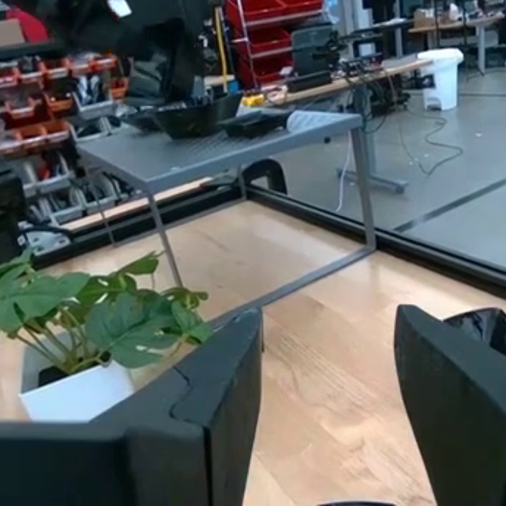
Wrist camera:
Operator: Which way must the white pot @ (72,400) move, left or right in the image, to line up with the gripper?
Robot: Right.
Operator: Gripper should avoid the white pot @ (72,400). Up or down in the image?
Robot: Up.
Operator: Moving the gripper 10 cm ahead, are its fingertips carried past the green plant @ (124,322)? Write 1 for yes and 0 for no.
Robot: 0
Operator: gripper close to the green plant @ (124,322): should it move right or left to back off?
Robot: Right.
Operator: In image coordinates, must the white pot @ (72,400) move up or down to reach the green plant @ (124,322)?
Robot: Up.
Operator: Moving forward 28 cm, would the gripper's fingertips stop short of the white pot @ (72,400)? Write 1 for yes and 0 for no.
Robot: 0
